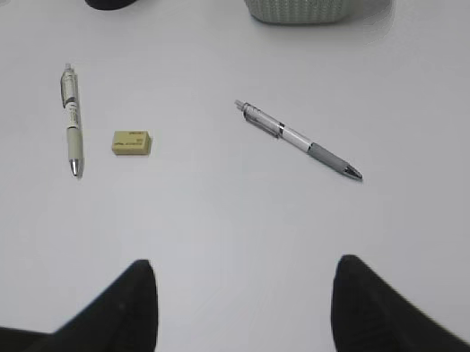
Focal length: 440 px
Someone who gets it right says the eraser is on which side of the gripper in the camera view, right or left? Answer in JSON.
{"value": "left"}
Would a gripper starting at the left edge of the image have more or less risk of hitting the eraser than one at the right edge? Answer in JSON.
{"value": "more"}
